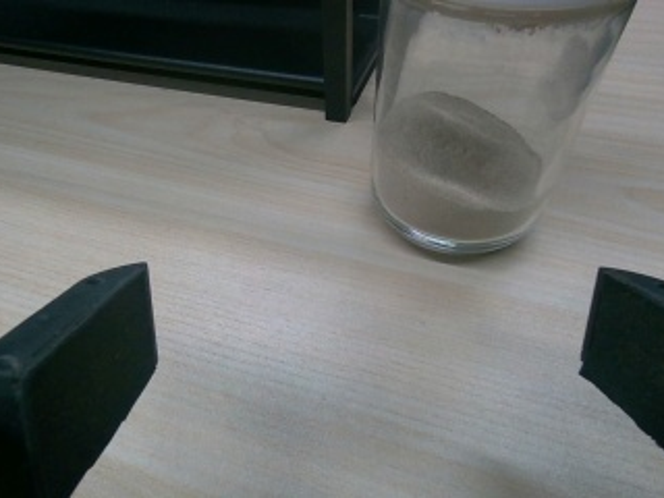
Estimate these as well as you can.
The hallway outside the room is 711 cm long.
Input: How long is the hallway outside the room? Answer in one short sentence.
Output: The hallway outside the room is 711 cm long.
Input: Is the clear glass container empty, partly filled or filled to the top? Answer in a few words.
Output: Partly filled
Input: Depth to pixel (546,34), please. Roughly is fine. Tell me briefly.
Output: 12 cm from the camera.
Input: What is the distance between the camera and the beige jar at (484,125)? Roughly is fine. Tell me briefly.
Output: Around 14 cm.
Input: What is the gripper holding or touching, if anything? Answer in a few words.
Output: Nothing
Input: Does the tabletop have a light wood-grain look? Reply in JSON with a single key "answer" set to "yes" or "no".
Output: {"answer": "yes"}
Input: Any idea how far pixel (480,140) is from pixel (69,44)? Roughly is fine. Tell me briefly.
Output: About 28 cm apart.
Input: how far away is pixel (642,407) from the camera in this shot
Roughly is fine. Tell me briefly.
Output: I'd say 8 cm.
